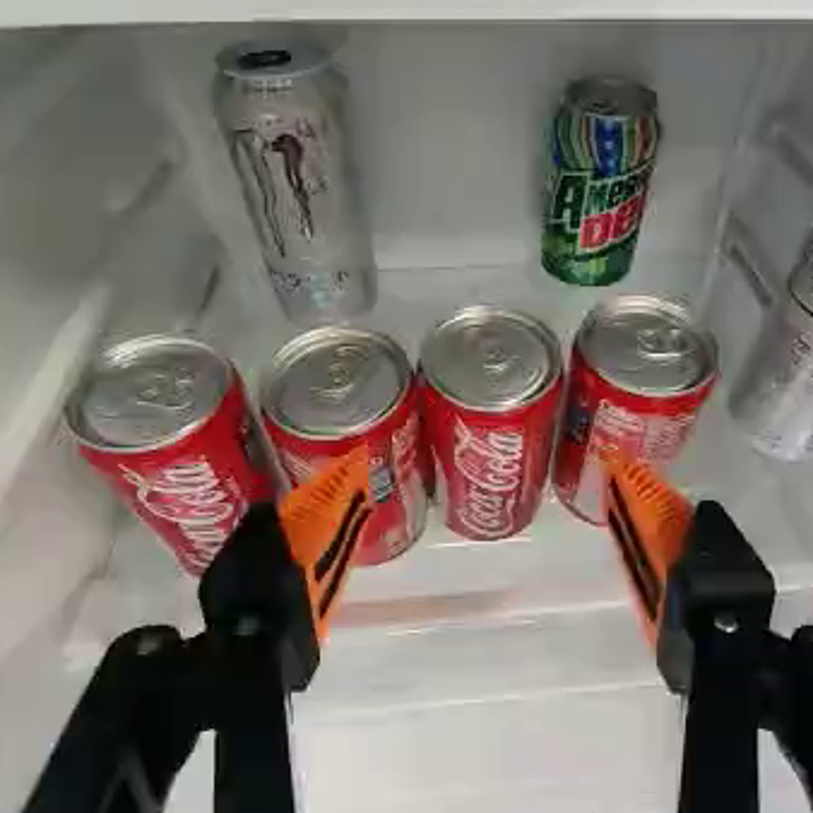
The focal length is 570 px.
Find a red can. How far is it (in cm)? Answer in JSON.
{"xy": [489, 417], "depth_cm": 20.8}
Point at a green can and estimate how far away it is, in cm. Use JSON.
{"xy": [602, 181], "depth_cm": 33.9}
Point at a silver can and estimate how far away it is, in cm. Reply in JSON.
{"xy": [299, 181], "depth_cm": 29.3}
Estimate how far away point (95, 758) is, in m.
0.10
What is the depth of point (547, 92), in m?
0.35
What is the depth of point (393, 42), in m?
0.32
